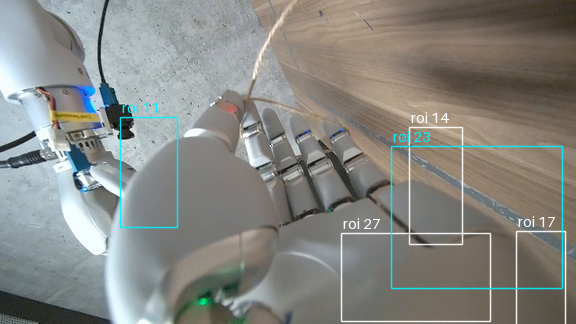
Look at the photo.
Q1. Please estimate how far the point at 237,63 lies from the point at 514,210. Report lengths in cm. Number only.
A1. 81.1

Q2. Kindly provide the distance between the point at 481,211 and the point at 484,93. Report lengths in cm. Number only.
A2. 15.8

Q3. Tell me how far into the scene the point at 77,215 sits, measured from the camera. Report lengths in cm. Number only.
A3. 22.5

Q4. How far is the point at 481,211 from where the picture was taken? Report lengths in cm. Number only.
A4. 25.6

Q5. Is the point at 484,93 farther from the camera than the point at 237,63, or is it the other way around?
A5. point at 237,63

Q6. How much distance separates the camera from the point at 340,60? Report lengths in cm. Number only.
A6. 36.6

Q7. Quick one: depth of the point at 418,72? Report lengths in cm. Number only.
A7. 22.7

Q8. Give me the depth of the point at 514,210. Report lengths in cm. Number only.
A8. 21.3

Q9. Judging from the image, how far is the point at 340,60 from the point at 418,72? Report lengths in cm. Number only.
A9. 16.8

